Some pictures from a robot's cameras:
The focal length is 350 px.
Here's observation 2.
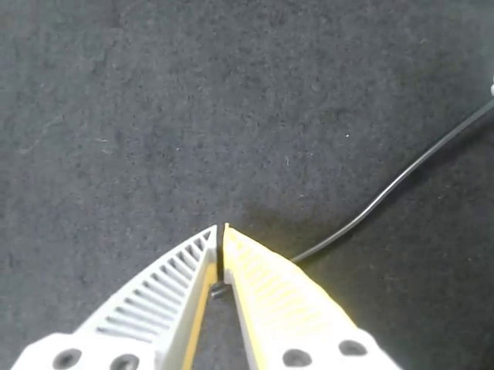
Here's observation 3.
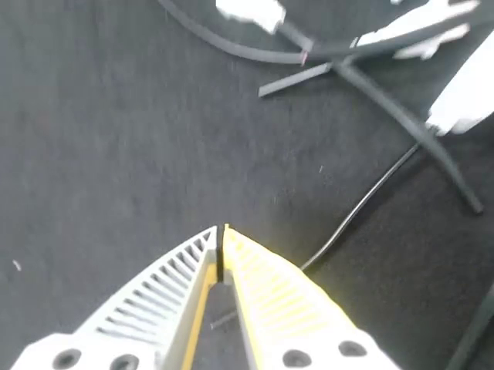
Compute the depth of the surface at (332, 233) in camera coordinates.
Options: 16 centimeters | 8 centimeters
16 centimeters
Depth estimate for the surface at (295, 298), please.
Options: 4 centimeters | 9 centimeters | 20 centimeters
9 centimeters
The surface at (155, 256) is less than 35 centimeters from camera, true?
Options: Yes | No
Yes
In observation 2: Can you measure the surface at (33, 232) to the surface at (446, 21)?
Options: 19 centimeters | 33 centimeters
19 centimeters
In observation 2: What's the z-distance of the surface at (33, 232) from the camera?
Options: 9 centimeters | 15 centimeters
15 centimeters
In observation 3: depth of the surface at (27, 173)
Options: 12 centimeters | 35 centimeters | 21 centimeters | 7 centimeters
21 centimeters
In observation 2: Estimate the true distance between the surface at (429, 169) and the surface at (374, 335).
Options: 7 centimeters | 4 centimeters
7 centimeters
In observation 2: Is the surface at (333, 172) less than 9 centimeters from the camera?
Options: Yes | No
No
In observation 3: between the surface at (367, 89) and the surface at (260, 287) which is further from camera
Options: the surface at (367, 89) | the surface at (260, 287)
the surface at (367, 89)
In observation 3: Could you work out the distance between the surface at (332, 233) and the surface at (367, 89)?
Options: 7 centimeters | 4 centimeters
7 centimeters
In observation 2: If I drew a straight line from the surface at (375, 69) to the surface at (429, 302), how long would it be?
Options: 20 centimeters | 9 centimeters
9 centimeters
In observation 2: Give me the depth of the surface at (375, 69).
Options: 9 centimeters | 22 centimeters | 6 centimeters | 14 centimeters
14 centimeters
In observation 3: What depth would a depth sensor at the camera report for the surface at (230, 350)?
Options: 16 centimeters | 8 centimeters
16 centimeters
